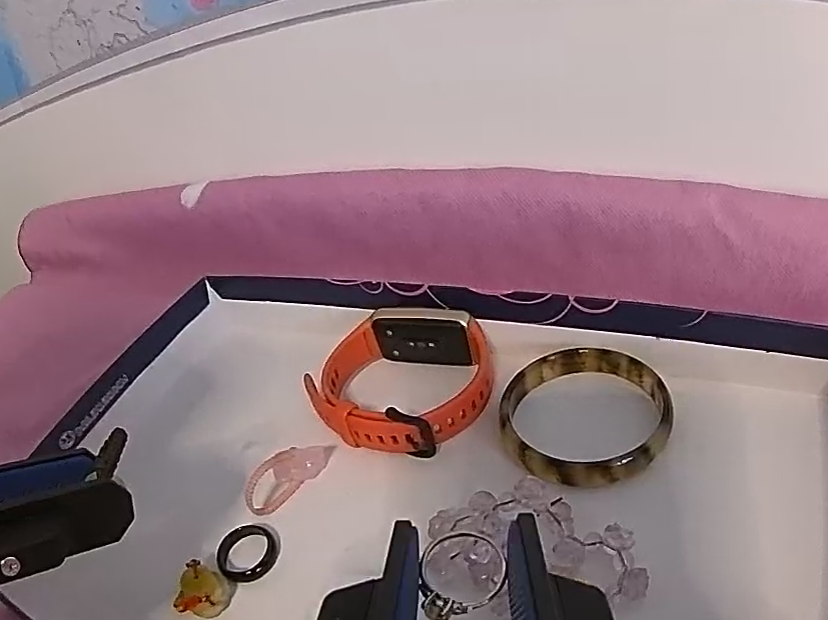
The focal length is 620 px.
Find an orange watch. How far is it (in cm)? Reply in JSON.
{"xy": [391, 334], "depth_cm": 24.9}
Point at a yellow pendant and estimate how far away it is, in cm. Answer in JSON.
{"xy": [202, 587], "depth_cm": 17.9}
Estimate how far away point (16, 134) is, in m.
0.444
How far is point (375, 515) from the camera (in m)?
0.203
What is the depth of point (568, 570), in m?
0.171
